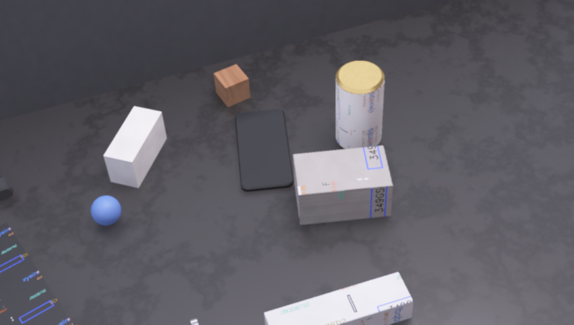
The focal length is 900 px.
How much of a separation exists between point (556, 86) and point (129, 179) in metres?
0.65

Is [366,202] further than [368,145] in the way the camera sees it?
No

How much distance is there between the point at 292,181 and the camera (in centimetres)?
124.0

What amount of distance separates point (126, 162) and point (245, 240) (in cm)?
19.7

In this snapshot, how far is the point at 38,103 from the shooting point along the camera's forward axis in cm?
163.7

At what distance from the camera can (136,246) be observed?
1.18m

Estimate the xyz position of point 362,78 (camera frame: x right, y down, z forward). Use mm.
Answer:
(102, -113, 1207)

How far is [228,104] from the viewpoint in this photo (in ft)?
4.44

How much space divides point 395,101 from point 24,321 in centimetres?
61.6

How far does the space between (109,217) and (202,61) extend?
58.4 cm

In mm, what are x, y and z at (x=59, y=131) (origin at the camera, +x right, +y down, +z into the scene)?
(-339, -47, 1336)

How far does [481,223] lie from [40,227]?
591mm

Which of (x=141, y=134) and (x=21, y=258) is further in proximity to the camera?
(x=141, y=134)

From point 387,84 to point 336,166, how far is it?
0.811 ft

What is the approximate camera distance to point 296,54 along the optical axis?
143.2 cm

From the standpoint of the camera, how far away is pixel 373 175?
1167 mm

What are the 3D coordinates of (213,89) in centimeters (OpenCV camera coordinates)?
(-11.3, -11.3, 138.5)

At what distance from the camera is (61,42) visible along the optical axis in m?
1.56

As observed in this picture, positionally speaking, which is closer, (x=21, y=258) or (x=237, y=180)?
(x=21, y=258)

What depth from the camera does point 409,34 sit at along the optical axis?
1454 mm

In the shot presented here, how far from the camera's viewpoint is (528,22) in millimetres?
1461
